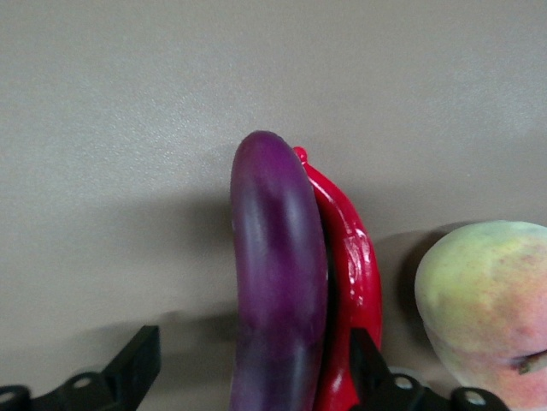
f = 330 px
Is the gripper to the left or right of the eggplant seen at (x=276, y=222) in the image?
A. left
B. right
A
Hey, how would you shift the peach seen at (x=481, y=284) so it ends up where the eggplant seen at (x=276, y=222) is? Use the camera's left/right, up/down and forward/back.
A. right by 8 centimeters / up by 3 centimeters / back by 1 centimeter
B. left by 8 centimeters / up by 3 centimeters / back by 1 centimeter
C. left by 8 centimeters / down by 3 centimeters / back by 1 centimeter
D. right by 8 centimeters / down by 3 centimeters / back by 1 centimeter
B
